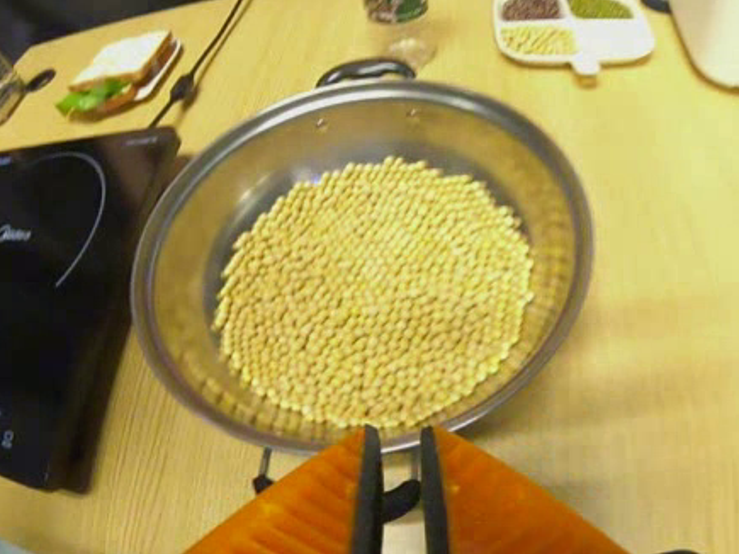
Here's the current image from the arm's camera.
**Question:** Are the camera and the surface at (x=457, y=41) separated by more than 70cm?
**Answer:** No.

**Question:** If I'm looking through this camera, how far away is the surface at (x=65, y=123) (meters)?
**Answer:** About 0.62m from the camera.

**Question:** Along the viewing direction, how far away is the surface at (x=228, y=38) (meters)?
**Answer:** Roughly 0.68m.

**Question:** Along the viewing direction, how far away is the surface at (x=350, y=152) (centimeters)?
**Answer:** Somewhere near 39cm.

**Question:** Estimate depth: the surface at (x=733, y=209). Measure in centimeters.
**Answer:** 35cm.

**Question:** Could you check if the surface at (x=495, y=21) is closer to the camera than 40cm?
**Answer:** No.

